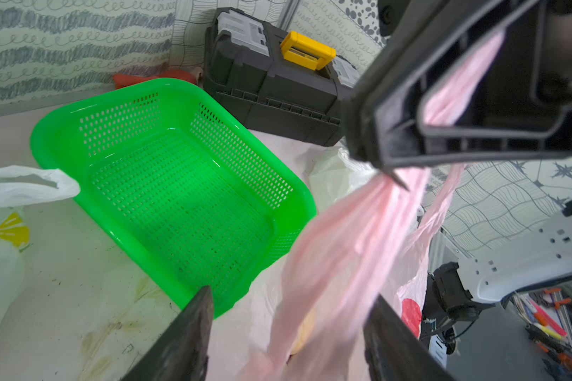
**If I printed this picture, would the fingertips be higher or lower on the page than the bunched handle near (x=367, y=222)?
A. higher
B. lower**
B.

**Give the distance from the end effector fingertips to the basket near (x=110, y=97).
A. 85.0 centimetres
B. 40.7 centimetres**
B.

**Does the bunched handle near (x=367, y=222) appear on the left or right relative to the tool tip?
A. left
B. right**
B.

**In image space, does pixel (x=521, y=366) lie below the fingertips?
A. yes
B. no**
A.

